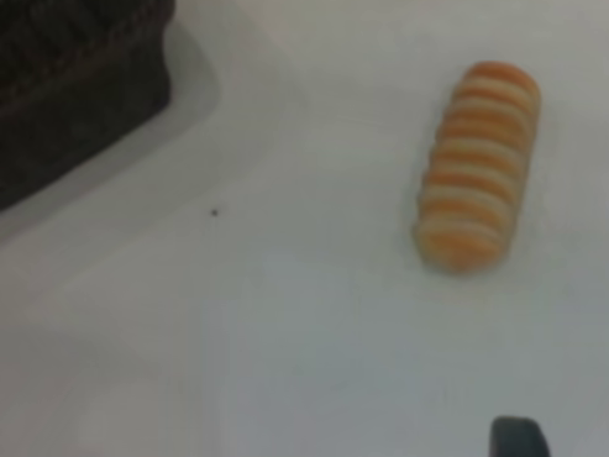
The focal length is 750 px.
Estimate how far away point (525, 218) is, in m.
0.493
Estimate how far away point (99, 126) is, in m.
0.496
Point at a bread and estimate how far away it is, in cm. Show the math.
Location: (479, 167)
Opposite edges: (452, 272), (504, 63)
Size in the image = sqrt((504 - 452)^2 + (272 - 63)^2) = 215 px
Real size ≈ 14.2 cm
Depth = focal length * real size / size in the image = 750 * 14.2 / 215 = 49.5 cm
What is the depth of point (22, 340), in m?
0.476
